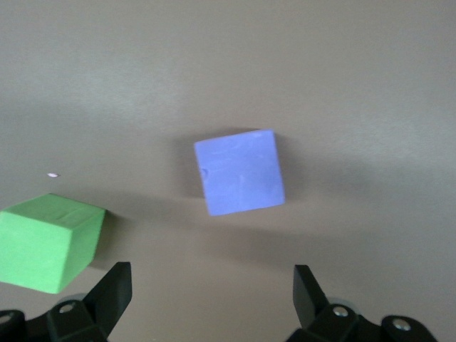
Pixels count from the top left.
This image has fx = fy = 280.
Before the grasp: does the purple block fit within a 4 centimetres grip aperture?
A) No
B) Yes
A
Along the viewing direction, how far away is the green cube?
A) 37 centimetres
B) 13 centimetres
C) 22 centimetres
C
